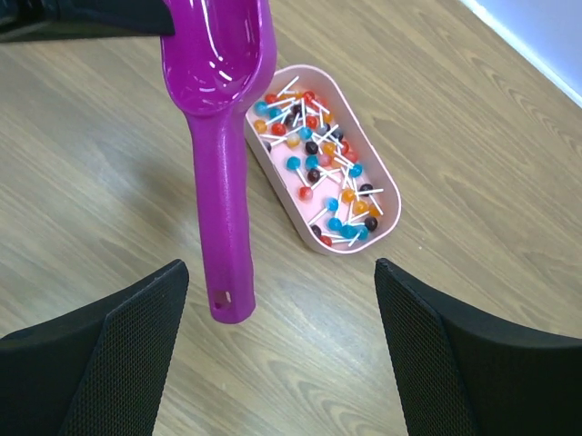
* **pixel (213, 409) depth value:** 31.4 cm
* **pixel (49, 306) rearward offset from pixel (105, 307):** 20.6 cm
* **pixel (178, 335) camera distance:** 32.0 cm
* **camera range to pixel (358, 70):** 42.0 cm
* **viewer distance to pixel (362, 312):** 36.4 cm
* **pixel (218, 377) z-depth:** 32.1 cm
